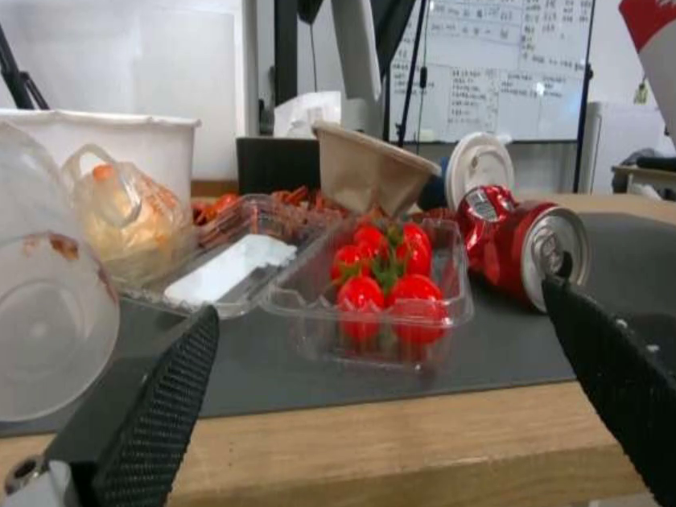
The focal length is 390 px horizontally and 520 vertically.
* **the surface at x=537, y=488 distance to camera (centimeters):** 14
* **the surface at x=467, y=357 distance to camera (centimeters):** 20
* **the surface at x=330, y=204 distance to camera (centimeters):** 45
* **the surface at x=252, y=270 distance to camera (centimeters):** 27
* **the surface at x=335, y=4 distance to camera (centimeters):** 135
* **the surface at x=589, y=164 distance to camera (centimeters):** 275
